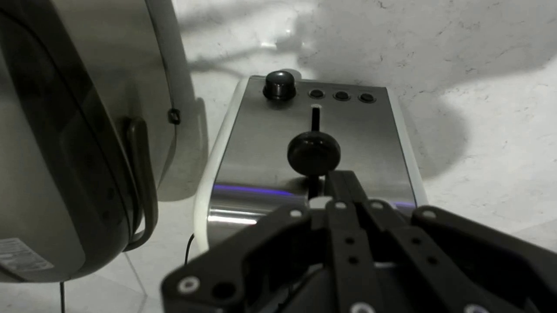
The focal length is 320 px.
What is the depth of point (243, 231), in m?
0.11
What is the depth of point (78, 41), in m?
0.18
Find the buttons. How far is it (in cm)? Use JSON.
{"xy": [341, 95], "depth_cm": 28.3}
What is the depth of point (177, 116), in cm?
32.1
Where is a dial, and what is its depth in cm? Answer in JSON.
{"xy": [280, 84], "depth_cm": 27.0}
